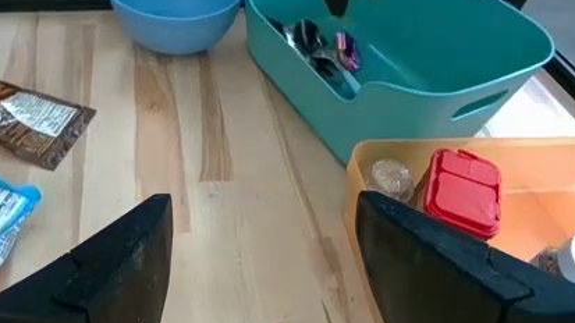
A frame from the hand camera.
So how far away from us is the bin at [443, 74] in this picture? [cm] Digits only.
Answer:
50.0
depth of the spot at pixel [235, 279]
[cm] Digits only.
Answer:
33.9
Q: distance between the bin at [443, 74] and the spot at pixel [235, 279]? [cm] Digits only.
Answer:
31.5
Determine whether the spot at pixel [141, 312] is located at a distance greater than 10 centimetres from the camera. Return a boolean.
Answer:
False
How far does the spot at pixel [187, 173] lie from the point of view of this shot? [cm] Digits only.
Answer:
39.5
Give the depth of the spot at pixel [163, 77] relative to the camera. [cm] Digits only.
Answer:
47.2
